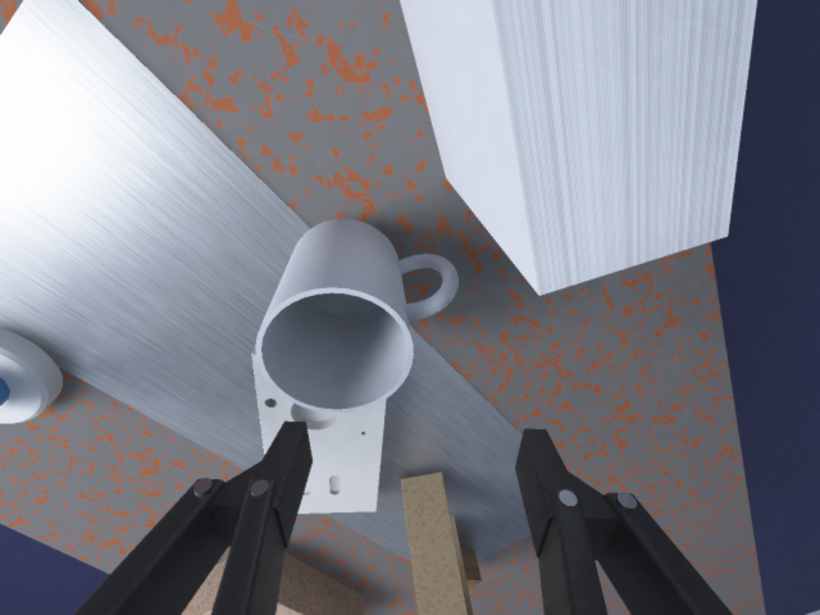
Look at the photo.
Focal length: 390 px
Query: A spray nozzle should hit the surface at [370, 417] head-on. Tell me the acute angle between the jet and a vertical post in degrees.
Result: 0
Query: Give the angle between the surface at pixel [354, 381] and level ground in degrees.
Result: 90
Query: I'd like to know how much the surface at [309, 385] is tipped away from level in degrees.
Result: 90
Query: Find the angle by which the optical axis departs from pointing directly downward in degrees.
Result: 31
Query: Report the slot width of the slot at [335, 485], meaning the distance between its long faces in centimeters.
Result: 1
